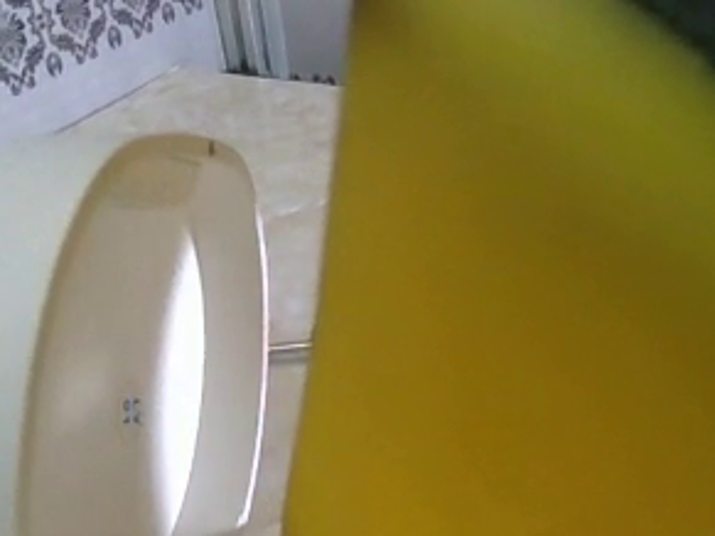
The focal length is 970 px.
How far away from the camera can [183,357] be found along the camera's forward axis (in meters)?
0.09

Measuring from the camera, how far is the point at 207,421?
0.09 meters

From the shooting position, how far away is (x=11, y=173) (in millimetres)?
56

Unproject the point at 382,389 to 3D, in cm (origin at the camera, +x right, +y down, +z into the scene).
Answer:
(0.1, 0.5, 4.2)

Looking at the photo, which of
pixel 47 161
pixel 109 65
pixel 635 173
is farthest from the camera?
pixel 109 65

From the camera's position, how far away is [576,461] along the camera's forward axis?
0.124ft

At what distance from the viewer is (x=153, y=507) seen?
85 mm

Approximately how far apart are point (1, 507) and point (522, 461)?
24 millimetres

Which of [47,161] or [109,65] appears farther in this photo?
[109,65]

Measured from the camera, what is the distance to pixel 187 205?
0.08 m

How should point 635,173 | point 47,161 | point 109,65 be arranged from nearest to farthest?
point 635,173 → point 47,161 → point 109,65

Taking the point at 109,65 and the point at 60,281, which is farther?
the point at 109,65

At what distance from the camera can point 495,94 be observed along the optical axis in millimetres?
33

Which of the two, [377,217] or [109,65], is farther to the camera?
[109,65]

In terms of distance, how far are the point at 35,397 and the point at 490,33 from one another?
0.093 ft

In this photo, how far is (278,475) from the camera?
0.35 meters

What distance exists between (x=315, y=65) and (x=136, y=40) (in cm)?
15.1

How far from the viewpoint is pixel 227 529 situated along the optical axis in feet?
0.30

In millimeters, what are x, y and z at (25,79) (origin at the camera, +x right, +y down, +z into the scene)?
(-212, -119, 655)

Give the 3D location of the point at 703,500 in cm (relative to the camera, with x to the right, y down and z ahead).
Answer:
(1.3, 0.9, 3.5)

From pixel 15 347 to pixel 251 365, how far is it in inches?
1.98
